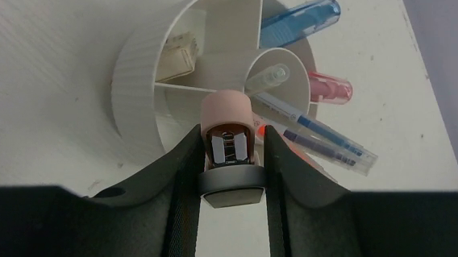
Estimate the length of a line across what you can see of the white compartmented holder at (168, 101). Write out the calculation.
Real span ~ 15.1 cm
Edges: (112, 96), (306, 40)
Apparent span = sqrt((306 - 112)**2 + (96 - 40)**2) = 202 px
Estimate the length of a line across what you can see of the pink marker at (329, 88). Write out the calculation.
Real span ~ 2.1 cm
Edges: (328, 102), (331, 76)
Apparent span = sqrt((331 - 328)**2 + (102 - 76)**2) = 26 px
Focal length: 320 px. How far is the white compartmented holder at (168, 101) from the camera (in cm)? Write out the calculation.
Distance from the camera = focal length * real span / apparent span = 320 * 15.1 / 202 = 23.9 cm
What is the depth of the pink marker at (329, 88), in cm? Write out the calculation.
Distance from the camera = focal length * real span / apparent span = 320 * 2.1 / 26 = 25.8 cm
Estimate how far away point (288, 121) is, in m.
0.205
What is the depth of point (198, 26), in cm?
26.5
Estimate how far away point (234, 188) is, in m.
0.113
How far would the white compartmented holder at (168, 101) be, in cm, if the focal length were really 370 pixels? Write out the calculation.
Distance from the camera = focal length * real span / apparent span = 370 * 15.1 / 202 = 27.7 cm
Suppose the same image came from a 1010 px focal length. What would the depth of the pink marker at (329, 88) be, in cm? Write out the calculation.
Distance from the camera = focal length * real span / apparent span = 1010 * 2.1 / 26 = 81.6 cm
